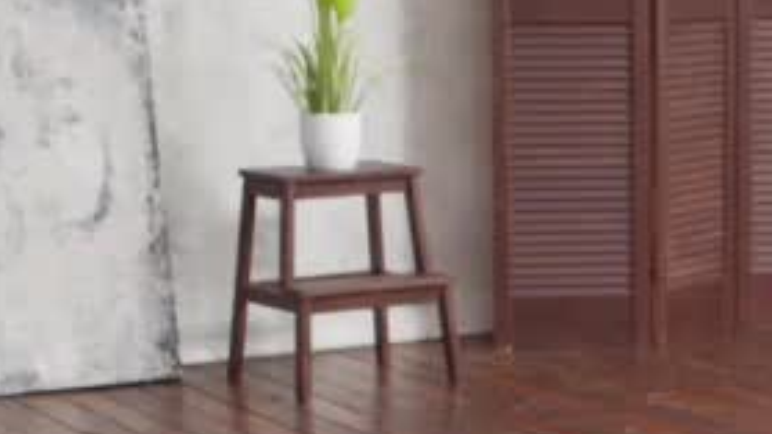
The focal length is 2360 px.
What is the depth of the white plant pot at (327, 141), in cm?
529.3
